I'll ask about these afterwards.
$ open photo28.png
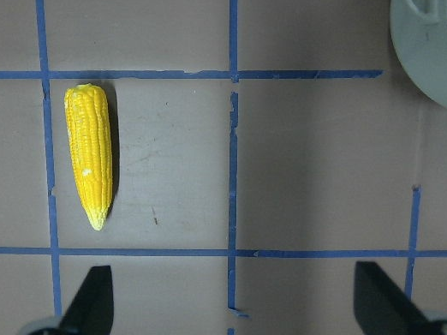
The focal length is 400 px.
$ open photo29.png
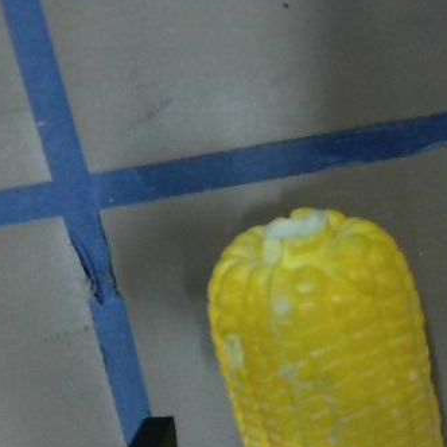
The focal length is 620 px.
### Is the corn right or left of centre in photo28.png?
left

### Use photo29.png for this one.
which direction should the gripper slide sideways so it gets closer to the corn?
left

